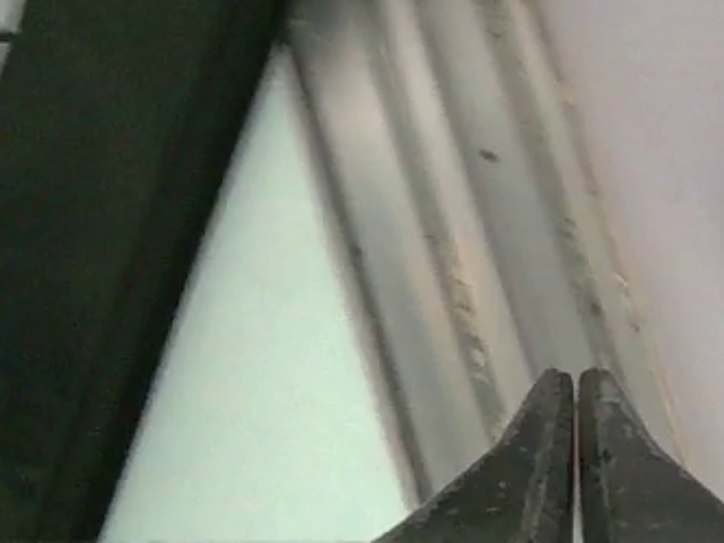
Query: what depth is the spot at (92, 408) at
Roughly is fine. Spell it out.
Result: two hundred ninety-five millimetres
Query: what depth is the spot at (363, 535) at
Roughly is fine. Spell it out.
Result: two hundred eighty-four millimetres
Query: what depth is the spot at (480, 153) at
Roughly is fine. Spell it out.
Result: two hundred ninety-two millimetres
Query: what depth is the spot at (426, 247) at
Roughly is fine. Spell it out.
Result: two hundred ninety-five millimetres
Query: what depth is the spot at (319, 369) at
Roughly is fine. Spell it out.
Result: two hundred ninety-three millimetres
